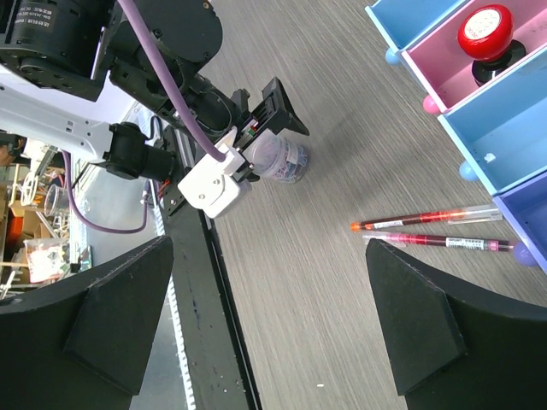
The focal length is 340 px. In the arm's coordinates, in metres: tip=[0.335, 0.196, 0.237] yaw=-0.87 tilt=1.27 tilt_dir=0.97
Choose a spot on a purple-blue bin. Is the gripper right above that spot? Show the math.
Purple-blue bin: pixel (523, 205)
Where the gripper would land: (425, 277)
Gap right in the image ≈ 0.086 m
Gap up in the image ≈ 0.048 m
Image right, in the arm's axes = (cos(yaw), sin(yaw)) = (cos(-0.87), sin(-0.87)) = (0.645, -0.764)
Image up, in the arm's axes = (-sin(yaw), cos(yaw)) = (0.764, 0.645)
Move = gap right * image right + gap up * image up = 0.086 * (0.645, -0.764) + 0.048 * (0.764, 0.645) = (0.092, -0.035) m
Goal = tip + move = (0.335, 0.196) + (0.092, -0.035) = (0.427, 0.161) m
Distance to move = sqrt(0.092^2 + (-0.035)^2) = 0.098 m
Lined up (within 0.02 m)? 0.098 >= 0.02, so no
